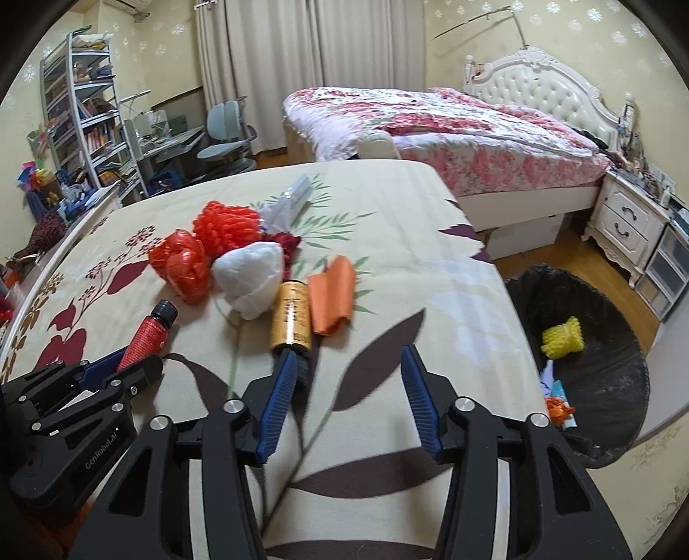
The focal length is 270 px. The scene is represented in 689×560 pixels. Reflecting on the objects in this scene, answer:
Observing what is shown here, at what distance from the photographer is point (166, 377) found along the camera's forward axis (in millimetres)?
146

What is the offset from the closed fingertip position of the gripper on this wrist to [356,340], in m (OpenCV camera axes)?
(0.004, -0.005, 0.036)

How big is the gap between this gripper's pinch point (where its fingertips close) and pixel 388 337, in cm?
4.4

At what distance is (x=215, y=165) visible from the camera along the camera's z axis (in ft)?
7.577

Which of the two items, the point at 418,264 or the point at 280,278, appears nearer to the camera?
the point at 280,278

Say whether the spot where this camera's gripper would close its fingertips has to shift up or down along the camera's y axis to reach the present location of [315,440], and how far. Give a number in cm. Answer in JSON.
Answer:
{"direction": "down", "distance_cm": 4.2}

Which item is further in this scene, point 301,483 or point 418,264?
point 418,264

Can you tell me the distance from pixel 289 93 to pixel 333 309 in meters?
2.911

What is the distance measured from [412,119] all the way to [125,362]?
81.2cm

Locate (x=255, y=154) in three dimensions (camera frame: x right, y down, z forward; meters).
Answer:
(-1.025, -1.496, 2.529)

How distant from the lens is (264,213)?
0.793 ft

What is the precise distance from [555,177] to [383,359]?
125.4 cm

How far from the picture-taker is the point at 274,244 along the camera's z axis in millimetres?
155

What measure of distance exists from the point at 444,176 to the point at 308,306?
0.701 metres

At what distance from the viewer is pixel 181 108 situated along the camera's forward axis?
6.135 feet

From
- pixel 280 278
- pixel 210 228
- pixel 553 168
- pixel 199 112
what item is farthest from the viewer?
pixel 199 112

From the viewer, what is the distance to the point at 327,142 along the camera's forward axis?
632 mm

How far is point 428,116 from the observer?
66.4 centimetres

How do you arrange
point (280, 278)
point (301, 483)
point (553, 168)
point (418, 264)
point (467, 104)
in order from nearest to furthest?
point (301, 483)
point (280, 278)
point (418, 264)
point (553, 168)
point (467, 104)

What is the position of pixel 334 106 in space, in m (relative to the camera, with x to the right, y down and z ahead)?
(-0.063, -0.856, 1.023)

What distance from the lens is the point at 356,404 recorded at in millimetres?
136

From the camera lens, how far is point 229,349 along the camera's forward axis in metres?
0.162

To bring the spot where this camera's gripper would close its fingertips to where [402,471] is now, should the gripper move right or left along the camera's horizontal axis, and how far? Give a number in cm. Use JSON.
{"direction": "right", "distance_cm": 2.6}

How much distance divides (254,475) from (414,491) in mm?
82

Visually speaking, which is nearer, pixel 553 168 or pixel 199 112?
pixel 553 168

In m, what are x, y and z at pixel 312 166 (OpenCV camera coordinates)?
(-0.058, -0.203, 0.399)

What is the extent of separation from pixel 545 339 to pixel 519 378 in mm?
247
